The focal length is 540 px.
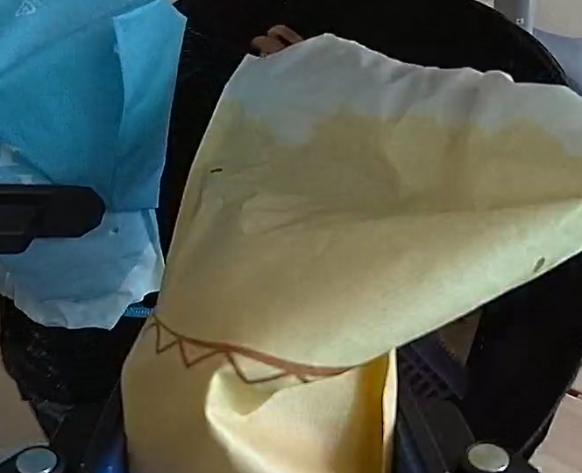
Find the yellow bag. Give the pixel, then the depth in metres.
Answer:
[359, 235], 0.088 metres

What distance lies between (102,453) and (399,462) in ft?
0.162

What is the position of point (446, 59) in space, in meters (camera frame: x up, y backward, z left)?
(0.080, -0.229, -0.071)

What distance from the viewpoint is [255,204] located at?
9.7 centimetres

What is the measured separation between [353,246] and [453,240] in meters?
0.017

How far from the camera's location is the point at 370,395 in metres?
0.089

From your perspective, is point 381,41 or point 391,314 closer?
point 391,314

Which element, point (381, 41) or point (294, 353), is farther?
point (381, 41)

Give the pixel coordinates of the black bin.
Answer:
[570, 340]

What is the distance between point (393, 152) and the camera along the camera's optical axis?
95 mm

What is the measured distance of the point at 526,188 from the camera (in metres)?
0.089

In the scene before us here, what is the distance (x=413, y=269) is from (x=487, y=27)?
0.550 ft

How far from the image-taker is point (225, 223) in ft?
0.316

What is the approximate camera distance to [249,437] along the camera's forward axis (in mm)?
83

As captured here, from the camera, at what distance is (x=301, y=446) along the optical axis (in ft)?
0.278

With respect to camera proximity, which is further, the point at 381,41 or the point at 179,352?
the point at 381,41

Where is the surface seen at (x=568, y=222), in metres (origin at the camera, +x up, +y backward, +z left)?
(0.002, -0.088, -0.050)

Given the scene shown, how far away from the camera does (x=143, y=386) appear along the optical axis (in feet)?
0.290
